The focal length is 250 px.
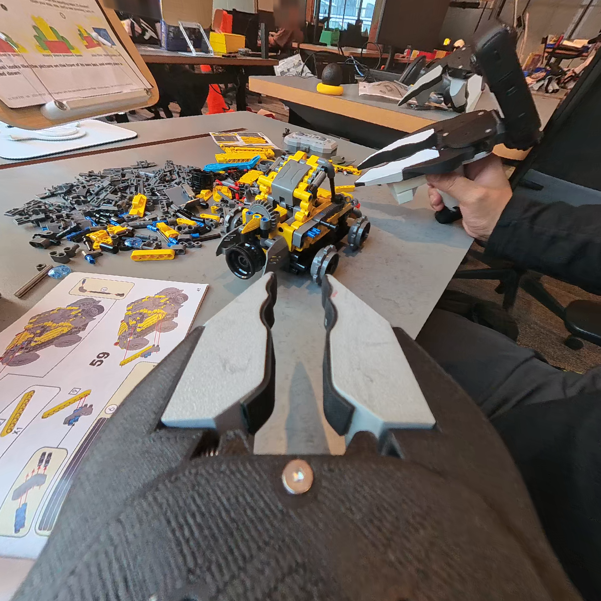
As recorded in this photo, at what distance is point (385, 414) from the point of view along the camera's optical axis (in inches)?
2.56

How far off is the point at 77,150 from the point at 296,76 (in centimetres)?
74.7

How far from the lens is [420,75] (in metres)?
0.690

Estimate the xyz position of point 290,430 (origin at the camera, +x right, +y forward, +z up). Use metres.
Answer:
(-0.007, 0.159, -0.082)

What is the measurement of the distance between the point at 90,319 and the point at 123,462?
0.194 metres

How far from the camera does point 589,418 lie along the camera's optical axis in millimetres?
174

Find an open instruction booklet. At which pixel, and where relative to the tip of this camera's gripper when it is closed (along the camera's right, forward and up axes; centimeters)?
(81, 341), offset (-15.9, 3.2, -4.5)

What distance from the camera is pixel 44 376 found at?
160 mm

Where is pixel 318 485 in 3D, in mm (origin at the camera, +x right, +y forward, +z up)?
(3, 49, -36)

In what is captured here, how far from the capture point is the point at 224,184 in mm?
397

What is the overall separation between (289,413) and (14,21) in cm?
59.4

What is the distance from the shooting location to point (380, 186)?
46.0 cm

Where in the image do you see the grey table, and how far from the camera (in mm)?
[406, 269], 289 mm

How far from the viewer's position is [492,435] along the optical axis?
0.199ft

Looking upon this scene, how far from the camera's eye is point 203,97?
218.8cm

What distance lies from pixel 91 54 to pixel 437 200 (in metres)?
0.599

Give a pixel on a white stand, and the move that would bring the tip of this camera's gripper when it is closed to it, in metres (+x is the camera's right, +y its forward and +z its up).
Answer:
(58, 110), offset (-0.333, 0.194, 0.246)

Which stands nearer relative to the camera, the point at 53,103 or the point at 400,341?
the point at 400,341

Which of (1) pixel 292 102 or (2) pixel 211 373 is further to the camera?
(1) pixel 292 102

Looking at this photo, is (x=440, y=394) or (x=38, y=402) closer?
(x=440, y=394)
